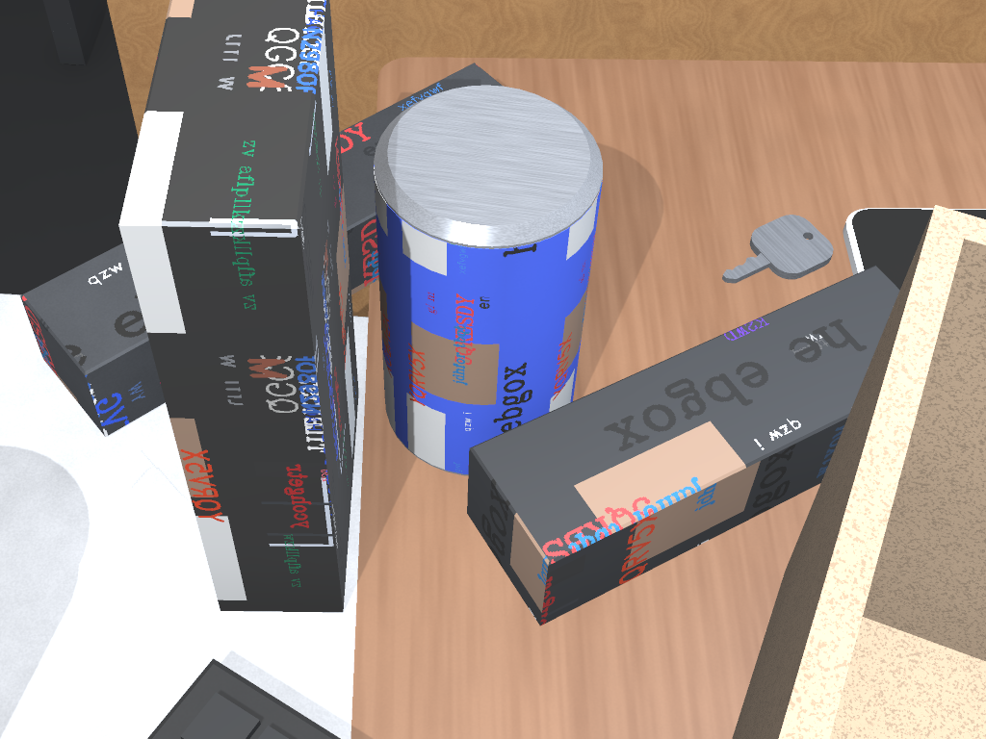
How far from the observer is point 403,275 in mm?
395

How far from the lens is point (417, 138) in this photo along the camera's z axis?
390 millimetres

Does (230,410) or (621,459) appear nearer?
(230,410)

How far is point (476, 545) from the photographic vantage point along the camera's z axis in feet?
1.472

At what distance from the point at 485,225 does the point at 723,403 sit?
0.114m

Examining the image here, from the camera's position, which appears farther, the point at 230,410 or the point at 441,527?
the point at 441,527

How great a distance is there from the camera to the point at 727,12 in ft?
2.541

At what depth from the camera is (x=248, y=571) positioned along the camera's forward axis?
41.0 cm

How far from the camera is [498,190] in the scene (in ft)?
1.241

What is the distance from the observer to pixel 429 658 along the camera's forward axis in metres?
0.423

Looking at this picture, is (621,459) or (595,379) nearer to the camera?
(621,459)

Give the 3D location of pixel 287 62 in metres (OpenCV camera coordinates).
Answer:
(-0.049, -0.074, 0.325)

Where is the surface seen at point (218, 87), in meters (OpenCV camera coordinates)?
(-0.065, -0.066, 0.319)

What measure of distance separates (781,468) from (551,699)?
0.105 metres

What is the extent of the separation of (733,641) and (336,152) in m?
0.196

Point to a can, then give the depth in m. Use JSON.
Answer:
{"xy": [481, 265], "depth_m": 0.376}

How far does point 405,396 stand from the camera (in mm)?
442

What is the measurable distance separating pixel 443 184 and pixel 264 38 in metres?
0.070
